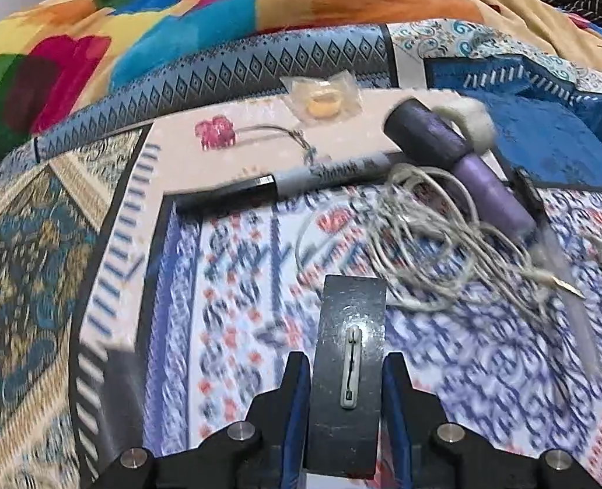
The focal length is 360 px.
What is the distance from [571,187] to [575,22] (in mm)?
654

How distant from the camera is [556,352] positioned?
0.384ft

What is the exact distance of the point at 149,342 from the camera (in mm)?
130

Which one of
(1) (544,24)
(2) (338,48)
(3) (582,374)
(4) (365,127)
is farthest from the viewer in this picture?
(1) (544,24)

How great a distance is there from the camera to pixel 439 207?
161 mm

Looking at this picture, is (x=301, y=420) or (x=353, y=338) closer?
(x=301, y=420)

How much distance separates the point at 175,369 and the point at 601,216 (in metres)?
0.242

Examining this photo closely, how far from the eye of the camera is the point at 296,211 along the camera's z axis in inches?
6.52

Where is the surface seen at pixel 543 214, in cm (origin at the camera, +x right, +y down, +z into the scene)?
(12.5, -1.8, 15.5)

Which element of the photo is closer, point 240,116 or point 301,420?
point 301,420

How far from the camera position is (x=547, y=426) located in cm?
10.0

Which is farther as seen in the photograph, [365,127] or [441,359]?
[365,127]

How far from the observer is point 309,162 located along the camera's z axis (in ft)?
0.601

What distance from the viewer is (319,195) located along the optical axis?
17.1 cm

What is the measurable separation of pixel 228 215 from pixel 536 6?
1.870ft

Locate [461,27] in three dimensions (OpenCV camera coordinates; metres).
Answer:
(0.145, -0.216, 0.275)

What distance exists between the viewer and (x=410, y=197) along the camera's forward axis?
0.549 feet

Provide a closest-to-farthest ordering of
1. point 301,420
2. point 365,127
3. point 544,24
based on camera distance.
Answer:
point 301,420 < point 365,127 < point 544,24

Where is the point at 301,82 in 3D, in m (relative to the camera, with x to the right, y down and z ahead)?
(-0.002, -0.105, 0.215)

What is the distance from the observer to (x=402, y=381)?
0.303 ft

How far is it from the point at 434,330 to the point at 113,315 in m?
0.133

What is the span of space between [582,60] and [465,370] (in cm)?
48.3

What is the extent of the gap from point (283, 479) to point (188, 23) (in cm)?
37.2
